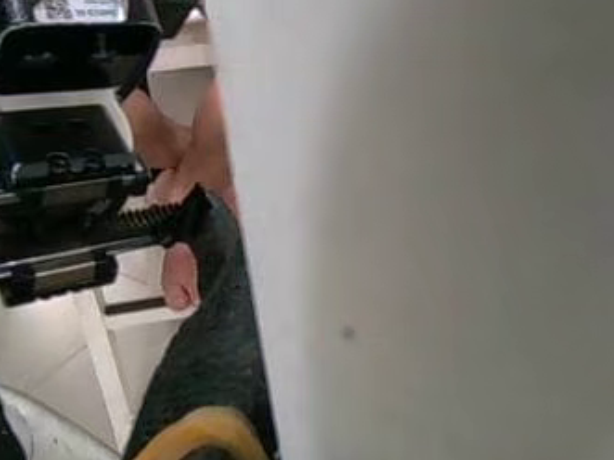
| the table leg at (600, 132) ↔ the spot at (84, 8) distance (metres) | 0.167 |
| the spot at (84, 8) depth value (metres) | 0.190 |
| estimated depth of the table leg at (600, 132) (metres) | 0.049 |
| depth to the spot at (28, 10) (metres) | 0.185 |
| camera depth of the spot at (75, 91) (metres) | 0.223 |
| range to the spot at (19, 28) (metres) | 0.185 |
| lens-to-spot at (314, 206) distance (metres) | 0.062 |
